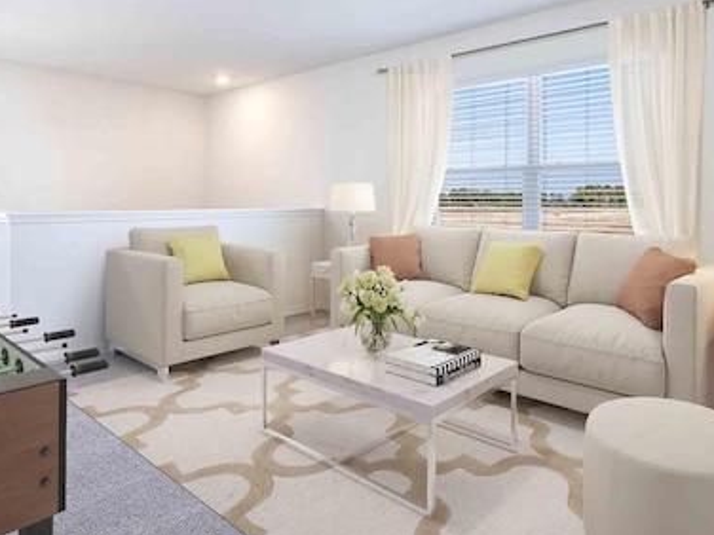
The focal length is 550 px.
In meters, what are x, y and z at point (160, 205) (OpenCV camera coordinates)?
(-2.27, -0.71, 6.03)

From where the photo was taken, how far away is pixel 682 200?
343 cm

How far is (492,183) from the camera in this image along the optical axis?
14.1 feet

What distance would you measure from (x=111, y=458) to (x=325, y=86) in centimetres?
394

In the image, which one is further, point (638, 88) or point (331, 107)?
point (331, 107)

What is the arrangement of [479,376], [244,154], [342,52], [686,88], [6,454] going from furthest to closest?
[244,154] → [342,52] → [686,88] → [479,376] → [6,454]

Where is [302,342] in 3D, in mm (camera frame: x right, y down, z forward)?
(-268, 356, 2608)

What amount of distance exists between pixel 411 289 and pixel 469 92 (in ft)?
5.66

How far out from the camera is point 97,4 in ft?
11.0

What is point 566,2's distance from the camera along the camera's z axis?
3.74m

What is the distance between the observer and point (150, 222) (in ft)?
12.5

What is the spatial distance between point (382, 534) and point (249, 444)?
2.63 feet

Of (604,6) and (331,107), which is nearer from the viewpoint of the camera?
(604,6)

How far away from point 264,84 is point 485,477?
468 centimetres

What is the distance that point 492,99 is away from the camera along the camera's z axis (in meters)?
4.24

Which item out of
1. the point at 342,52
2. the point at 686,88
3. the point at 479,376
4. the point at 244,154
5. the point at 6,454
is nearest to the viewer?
the point at 6,454

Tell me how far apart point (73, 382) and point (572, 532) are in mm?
2686

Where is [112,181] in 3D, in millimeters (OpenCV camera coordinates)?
(-2624, -928, 5555)

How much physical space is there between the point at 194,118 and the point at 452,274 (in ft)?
13.0

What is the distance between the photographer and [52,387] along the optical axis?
3.81ft

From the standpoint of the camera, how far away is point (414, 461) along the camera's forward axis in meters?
2.37

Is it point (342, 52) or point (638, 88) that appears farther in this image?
point (342, 52)

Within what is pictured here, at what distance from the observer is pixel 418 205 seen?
14.7 feet
